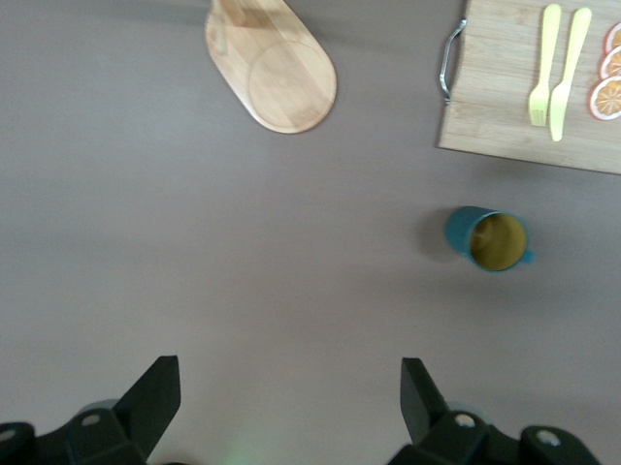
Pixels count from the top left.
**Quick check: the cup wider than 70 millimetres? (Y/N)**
Y

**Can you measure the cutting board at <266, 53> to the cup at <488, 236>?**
about 425 millimetres

